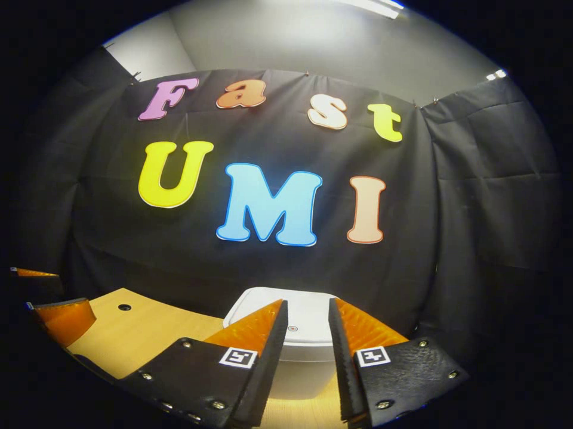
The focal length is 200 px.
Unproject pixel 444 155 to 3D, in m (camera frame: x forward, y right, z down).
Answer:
(0.659, 0.773, -0.352)

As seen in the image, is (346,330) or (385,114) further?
(385,114)

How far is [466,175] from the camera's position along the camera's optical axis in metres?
0.545

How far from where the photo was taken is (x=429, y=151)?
2.375 feet

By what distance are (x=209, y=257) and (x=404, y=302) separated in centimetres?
84.9

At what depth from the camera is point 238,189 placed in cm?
62.8

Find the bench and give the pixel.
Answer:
[135,333]

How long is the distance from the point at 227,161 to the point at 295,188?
0.888 ft

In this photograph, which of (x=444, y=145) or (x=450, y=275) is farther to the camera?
(x=444, y=145)

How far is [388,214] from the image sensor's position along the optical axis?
69.3 centimetres

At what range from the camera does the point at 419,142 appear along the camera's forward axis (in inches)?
28.74

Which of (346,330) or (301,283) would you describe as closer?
(346,330)

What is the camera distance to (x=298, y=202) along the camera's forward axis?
2.131 feet

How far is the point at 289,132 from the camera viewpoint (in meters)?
0.677

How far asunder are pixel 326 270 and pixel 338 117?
73.1 centimetres

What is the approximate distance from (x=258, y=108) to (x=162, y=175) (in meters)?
0.479

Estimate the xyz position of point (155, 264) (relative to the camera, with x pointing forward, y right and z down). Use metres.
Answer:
(0.575, -0.511, 0.209)

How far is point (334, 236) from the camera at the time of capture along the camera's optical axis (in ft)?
2.196
